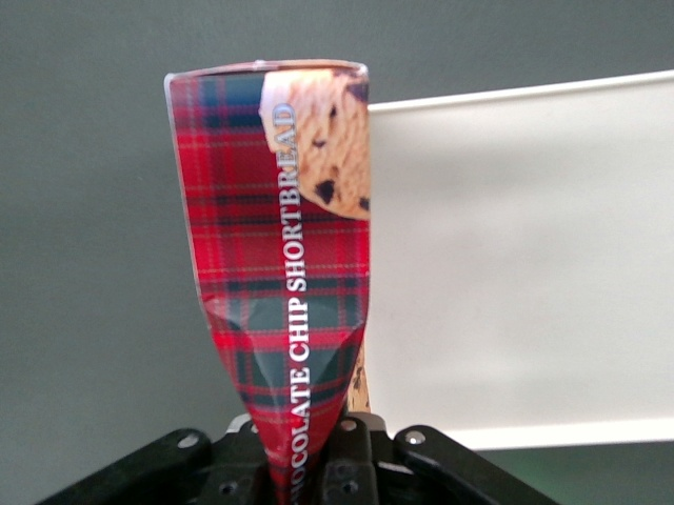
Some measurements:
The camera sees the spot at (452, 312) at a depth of 29.2 cm.
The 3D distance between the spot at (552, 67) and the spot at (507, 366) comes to 20.5 cm.
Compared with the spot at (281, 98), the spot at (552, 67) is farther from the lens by 14.4 cm.
